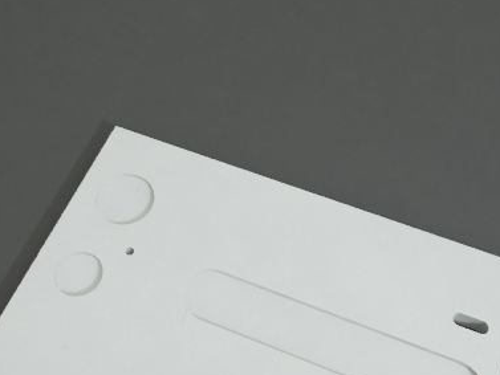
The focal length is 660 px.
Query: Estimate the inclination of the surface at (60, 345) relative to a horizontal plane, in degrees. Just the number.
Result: 0
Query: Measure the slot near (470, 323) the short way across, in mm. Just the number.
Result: 6
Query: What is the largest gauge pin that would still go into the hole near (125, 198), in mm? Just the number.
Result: 29
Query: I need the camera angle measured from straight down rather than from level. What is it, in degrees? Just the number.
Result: 31
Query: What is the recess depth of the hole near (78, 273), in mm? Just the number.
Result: 3
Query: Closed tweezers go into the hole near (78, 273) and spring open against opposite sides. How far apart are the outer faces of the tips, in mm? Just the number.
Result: 22
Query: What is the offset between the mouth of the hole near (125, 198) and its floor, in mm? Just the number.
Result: 3
